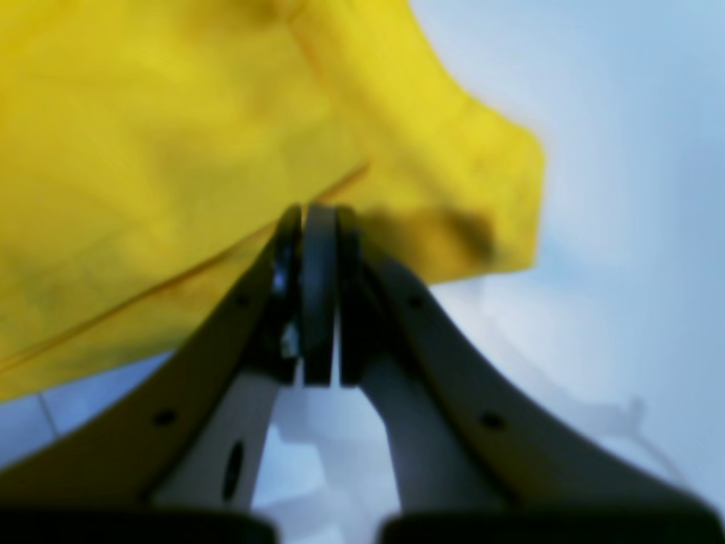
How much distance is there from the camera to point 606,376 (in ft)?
0.579

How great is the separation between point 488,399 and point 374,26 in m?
0.138

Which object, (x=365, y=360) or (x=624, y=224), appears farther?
(x=624, y=224)

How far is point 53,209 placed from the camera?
15.1cm

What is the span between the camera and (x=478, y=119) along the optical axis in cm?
15.6

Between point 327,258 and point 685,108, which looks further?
point 685,108

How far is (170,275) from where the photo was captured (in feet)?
0.501

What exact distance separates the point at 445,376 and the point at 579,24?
0.150 metres

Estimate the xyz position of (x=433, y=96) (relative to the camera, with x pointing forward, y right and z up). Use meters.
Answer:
(0.154, 0.026, 0.064)

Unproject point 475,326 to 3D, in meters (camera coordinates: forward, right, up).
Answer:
(0.170, 0.045, -0.022)

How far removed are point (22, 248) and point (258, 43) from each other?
12.2cm

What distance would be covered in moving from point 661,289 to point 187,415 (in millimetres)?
182

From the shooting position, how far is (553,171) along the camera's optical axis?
16.2cm

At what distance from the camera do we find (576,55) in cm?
15.5

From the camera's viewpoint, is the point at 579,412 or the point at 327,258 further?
the point at 579,412

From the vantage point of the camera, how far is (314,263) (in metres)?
0.091

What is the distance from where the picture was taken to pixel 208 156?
0.155 m

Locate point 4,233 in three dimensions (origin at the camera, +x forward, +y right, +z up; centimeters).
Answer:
(15.0, -14.1, 1.5)

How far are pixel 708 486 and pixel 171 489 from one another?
0.743 feet

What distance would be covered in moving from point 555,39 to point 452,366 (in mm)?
141

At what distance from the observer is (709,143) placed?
16.1 centimetres
